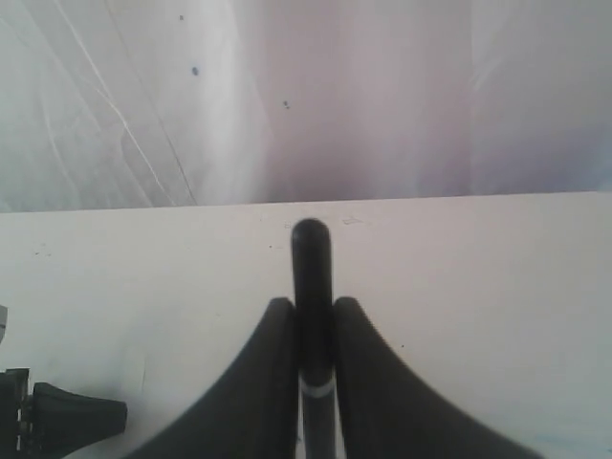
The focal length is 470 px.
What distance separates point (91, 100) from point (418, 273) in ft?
1.616

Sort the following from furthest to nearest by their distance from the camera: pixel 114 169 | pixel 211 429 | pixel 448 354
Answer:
pixel 114 169 > pixel 448 354 > pixel 211 429

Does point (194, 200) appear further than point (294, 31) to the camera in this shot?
Yes

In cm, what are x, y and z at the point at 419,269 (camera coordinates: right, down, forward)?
(11.6, 6.0, 47.9)

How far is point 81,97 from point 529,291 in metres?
0.600

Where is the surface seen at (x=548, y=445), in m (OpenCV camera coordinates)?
(0.175, 0.170, 0.342)

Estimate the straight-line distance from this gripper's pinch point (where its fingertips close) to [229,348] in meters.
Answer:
0.356

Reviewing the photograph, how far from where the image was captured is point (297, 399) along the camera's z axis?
0.365ft

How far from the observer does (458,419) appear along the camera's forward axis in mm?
67

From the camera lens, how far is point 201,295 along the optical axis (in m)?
0.509

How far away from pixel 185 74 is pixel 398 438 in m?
0.588

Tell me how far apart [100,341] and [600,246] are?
505mm

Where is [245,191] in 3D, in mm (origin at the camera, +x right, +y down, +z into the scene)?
(-89, -27, 699)

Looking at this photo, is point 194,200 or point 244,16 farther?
point 194,200

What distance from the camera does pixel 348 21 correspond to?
0.496 meters

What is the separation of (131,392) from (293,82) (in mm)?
371

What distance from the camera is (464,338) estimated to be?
414 millimetres

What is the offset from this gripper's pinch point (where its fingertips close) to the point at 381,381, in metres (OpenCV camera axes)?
(0.011, -0.005, -0.041)

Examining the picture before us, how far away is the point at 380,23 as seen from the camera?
492 millimetres

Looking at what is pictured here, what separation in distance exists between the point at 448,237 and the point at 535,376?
0.536 feet

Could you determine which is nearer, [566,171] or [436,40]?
[436,40]

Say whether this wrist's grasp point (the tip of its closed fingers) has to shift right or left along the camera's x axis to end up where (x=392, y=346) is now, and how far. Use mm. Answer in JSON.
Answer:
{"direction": "right", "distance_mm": 77}

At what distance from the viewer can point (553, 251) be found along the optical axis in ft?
1.518

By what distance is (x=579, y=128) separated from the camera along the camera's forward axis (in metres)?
0.539

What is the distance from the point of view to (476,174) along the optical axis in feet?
1.996

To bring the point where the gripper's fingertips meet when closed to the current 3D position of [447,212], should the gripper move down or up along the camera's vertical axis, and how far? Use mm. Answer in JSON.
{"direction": "up", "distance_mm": 30}

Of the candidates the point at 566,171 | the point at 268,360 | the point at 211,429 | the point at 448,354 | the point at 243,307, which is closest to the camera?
the point at 211,429
